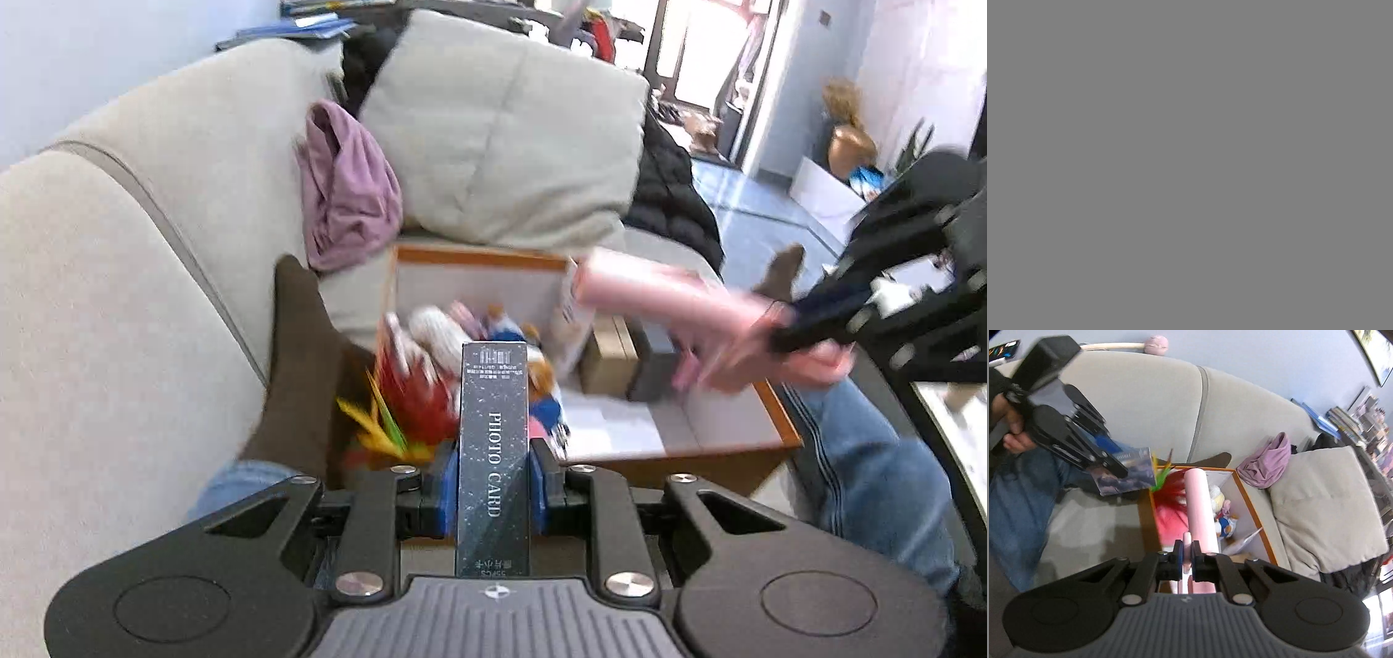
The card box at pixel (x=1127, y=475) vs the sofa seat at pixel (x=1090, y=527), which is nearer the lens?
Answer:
The card box
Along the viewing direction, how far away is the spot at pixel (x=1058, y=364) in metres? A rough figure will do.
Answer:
0.13 m
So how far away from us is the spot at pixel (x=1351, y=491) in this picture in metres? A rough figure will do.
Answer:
0.44 m
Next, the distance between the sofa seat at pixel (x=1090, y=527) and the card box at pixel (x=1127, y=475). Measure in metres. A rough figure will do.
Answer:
0.20 m
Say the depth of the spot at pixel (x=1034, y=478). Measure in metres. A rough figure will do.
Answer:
0.28 m
